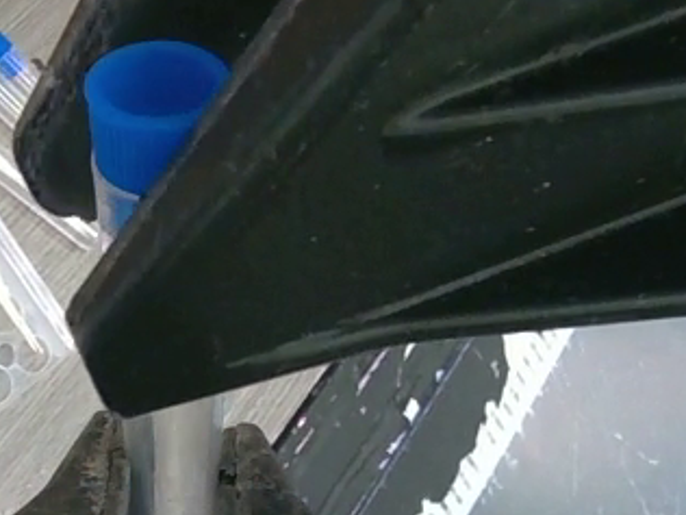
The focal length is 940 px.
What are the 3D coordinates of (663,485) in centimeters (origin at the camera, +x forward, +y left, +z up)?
(68.1, -21.7, -15.8)

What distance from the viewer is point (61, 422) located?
0.38m

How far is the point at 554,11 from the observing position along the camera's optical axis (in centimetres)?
7.7

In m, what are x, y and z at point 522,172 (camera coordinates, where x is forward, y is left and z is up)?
(0.086, -0.015, 0.007)

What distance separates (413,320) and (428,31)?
0.03 m

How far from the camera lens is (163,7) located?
9.5 cm

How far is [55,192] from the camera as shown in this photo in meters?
0.10

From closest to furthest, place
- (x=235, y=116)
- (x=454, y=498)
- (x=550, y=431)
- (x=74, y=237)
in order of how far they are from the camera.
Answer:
(x=235, y=116) < (x=74, y=237) < (x=454, y=498) < (x=550, y=431)

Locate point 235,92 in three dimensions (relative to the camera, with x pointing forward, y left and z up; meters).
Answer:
(0.074, 0.009, 0.013)

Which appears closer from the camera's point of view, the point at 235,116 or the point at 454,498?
the point at 235,116

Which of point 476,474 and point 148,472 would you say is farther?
point 476,474

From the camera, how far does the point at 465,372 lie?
21.67 inches

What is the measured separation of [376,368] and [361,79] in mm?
441

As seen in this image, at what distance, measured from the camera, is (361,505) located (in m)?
0.49

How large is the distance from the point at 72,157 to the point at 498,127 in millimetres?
46

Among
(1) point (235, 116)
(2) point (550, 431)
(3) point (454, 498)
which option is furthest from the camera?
(2) point (550, 431)

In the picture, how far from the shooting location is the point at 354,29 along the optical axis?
70mm

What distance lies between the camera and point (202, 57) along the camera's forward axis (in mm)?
85

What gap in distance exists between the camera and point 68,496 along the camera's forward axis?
0.337 feet

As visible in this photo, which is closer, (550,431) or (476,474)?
(476,474)

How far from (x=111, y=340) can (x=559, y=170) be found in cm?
4.2
